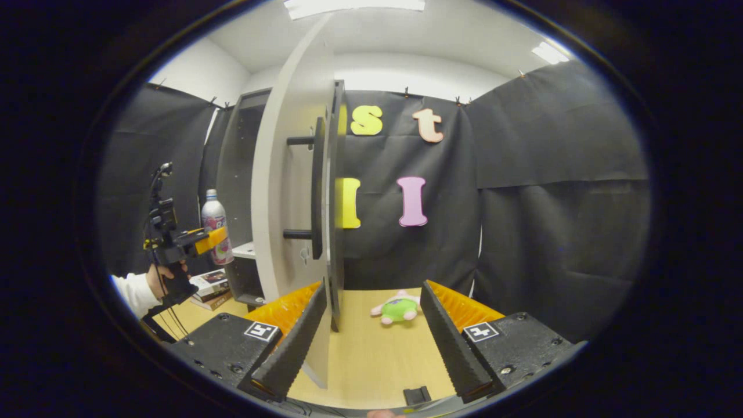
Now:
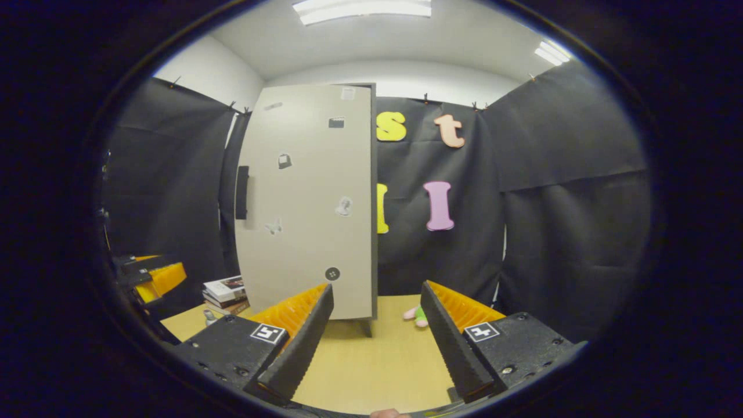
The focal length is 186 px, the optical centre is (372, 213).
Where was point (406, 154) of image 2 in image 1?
[381, 149]
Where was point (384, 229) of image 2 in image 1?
[356, 223]
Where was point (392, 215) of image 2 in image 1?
[364, 210]
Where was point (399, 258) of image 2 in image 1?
[370, 253]
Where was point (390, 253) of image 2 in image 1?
[362, 249]
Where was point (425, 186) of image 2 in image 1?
[398, 181]
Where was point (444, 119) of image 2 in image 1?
[423, 114]
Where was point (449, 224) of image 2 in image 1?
[422, 220]
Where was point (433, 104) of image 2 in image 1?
[413, 97]
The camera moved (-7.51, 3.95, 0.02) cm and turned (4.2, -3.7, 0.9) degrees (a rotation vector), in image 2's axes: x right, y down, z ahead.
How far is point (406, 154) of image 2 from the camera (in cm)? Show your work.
Match in image 1: (381, 149)
Lens distortion: too large to triangulate
Estimated depth ≈ 83.6 cm
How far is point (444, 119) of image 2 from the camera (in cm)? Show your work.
Match in image 1: (423, 114)
Lens distortion: too large to triangulate
Estimated depth ≈ 80.7 cm
